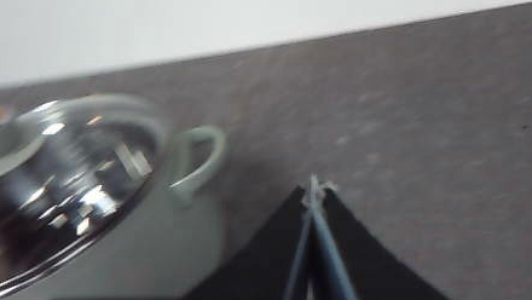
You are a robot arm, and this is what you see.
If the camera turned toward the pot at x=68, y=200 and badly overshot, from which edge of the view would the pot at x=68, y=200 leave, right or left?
Right.
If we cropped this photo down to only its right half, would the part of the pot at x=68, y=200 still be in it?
No.
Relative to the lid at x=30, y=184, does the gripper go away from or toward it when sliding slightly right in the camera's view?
Away from.
